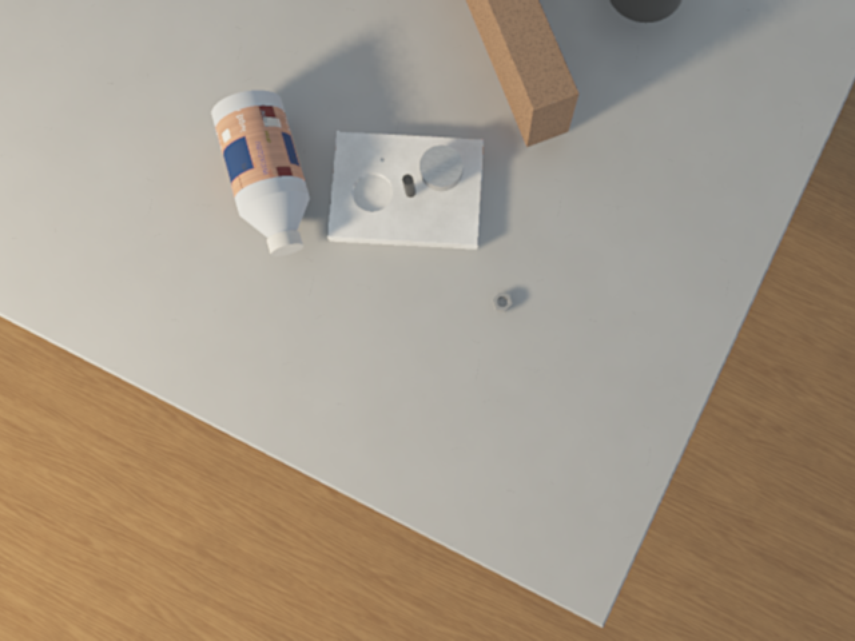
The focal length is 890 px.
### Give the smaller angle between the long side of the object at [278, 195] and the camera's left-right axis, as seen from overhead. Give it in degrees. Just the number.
73

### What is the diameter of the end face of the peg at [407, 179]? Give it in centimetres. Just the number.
1.1

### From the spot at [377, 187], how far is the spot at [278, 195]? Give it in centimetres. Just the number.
10.0

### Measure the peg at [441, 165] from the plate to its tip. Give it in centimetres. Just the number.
1.4

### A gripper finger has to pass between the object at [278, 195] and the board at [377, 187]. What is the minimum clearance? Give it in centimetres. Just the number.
2.0

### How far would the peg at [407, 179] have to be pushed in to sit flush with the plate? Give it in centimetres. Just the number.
3.8

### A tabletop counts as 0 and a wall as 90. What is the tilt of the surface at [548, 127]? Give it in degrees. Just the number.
90

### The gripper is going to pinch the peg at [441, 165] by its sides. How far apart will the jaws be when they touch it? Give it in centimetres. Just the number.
4.0

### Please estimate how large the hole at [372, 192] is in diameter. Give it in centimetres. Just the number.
3.8

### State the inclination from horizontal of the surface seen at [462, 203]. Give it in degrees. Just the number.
0

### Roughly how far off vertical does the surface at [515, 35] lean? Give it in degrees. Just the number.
90

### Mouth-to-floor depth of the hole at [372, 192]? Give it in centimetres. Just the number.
0.6

